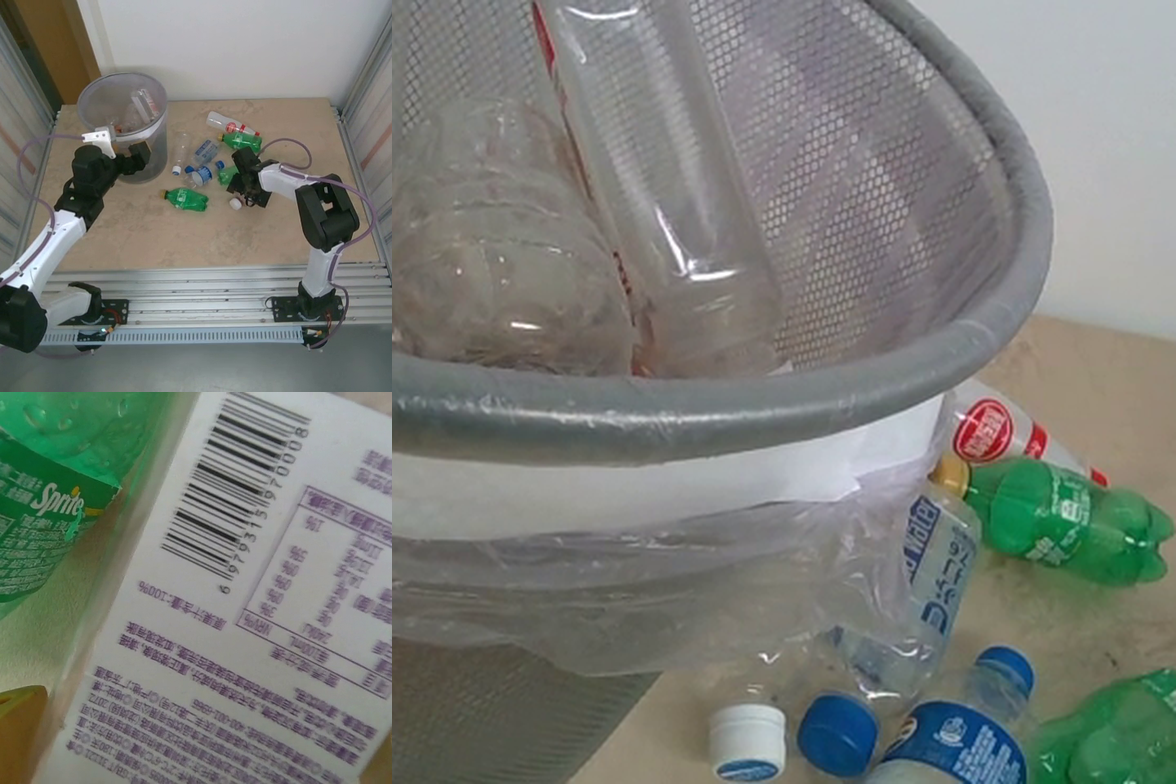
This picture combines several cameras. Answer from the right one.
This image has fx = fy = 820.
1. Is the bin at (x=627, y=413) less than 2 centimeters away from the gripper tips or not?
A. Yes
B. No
B. No
